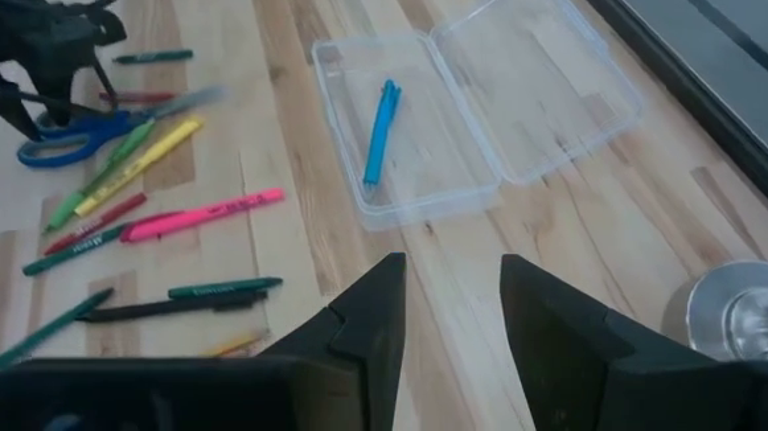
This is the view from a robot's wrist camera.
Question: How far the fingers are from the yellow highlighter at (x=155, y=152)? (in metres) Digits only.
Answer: 0.398

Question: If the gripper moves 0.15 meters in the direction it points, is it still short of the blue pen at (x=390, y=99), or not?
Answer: yes

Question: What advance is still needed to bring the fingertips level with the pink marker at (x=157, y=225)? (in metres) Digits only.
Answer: 0.238

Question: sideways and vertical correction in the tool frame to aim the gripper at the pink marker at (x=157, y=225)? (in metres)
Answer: left by 0.231; down by 0.095

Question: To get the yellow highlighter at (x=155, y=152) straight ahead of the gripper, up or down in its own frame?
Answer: down

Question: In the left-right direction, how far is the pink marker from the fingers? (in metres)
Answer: left by 0.231

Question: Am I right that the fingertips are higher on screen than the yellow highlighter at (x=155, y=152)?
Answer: no

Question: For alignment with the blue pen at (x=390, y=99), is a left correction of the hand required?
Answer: yes

